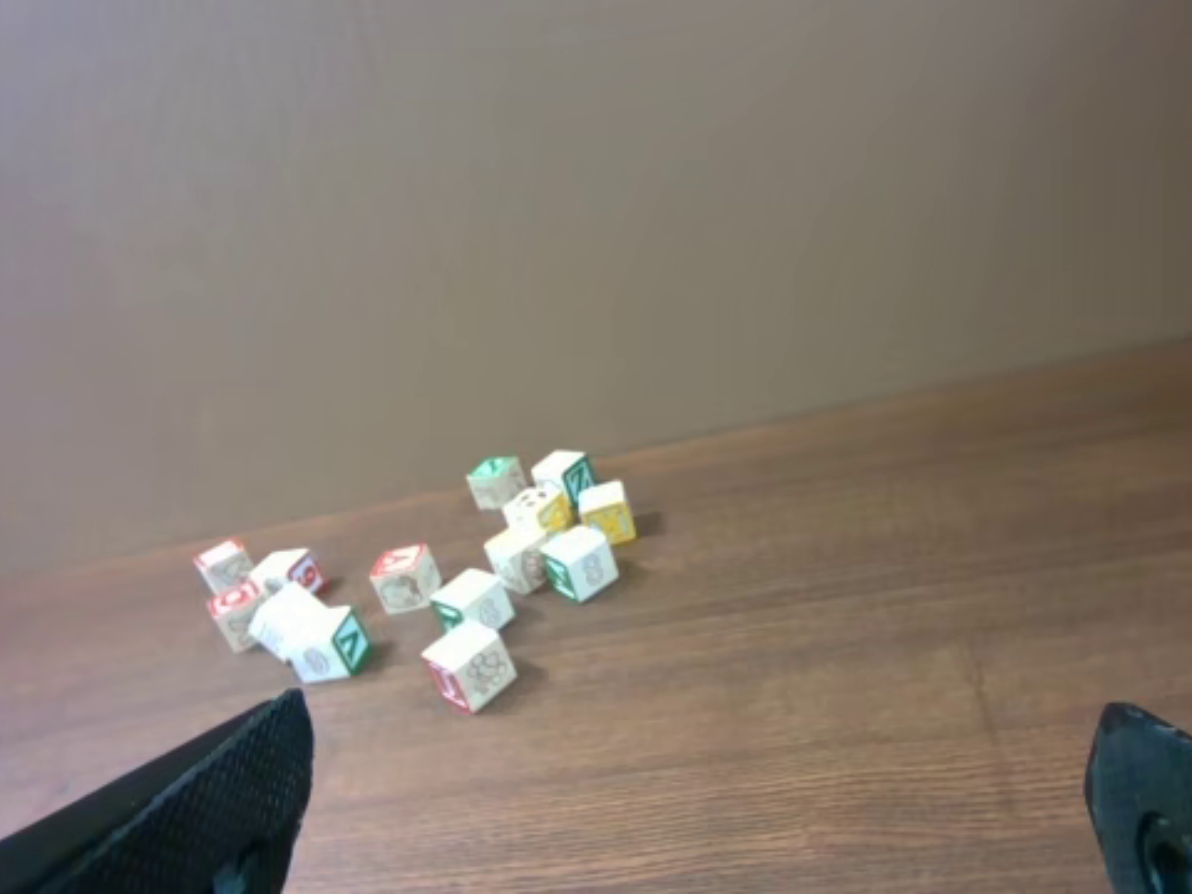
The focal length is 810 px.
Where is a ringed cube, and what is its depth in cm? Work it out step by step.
Location: (406, 579)
Edge pixels: (379, 593), (434, 565)
Span in pixels = sqrt((434 - 379)**2 + (593 - 565)**2) = 62 px
True span ~ 3.7 cm
Depth = focal length * true span / span in pixels = 810 * 3.7 / 62 = 48.3 cm
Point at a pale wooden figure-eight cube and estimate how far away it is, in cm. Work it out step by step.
Location: (577, 555)
Edge pixels: (565, 535), (595, 595)
Span in pixels = sqrt((595 - 565)**2 + (595 - 535)**2) = 67 px
True span ~ 3.9 cm
Depth = focal length * true span / span in pixels = 810 * 3.9 / 67 = 47.1 cm
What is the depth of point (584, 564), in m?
0.463
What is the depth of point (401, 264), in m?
0.591
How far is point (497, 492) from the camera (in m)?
0.596
